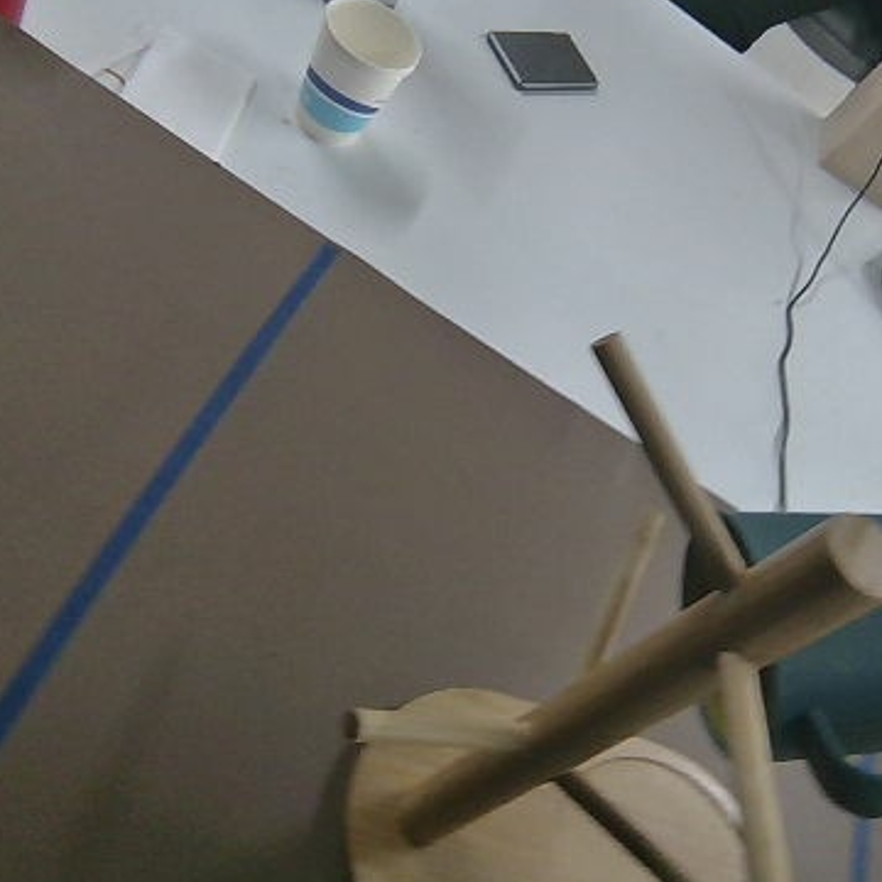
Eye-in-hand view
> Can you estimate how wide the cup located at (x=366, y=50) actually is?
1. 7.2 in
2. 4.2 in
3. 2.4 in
3.
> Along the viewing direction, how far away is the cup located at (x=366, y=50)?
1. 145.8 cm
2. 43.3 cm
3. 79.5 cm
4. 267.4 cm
3.
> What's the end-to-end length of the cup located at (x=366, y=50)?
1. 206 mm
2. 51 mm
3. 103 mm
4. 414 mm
3.
